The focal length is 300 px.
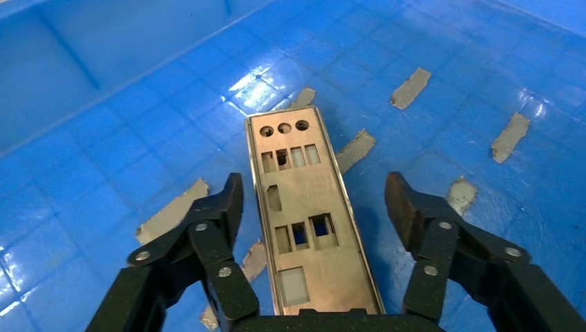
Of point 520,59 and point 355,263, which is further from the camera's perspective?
point 520,59

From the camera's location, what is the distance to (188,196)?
20.6 centimetres

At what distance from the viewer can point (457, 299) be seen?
17.3cm

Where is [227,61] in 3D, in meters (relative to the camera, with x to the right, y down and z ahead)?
(-0.060, -0.097, 0.271)

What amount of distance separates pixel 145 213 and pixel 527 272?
202mm

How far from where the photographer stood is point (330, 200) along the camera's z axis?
0.18 m

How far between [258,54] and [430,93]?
154 mm

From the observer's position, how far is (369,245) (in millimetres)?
186

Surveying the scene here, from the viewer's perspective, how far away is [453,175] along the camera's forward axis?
0.21 metres

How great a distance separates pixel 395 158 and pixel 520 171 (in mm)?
85

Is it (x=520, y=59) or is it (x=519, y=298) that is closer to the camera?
(x=519, y=298)

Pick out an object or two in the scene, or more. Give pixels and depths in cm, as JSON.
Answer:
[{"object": "plate", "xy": [305, 207], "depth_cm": 17.7}]

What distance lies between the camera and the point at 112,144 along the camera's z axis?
0.751ft

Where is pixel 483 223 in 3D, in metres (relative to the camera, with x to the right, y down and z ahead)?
(0.121, 0.034, 0.190)

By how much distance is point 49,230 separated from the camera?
19.5 centimetres

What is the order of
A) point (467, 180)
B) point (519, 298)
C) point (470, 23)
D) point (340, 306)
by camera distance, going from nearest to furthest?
point (519, 298) → point (340, 306) → point (467, 180) → point (470, 23)

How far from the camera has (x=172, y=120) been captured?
239 mm

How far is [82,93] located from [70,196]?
0.279 feet
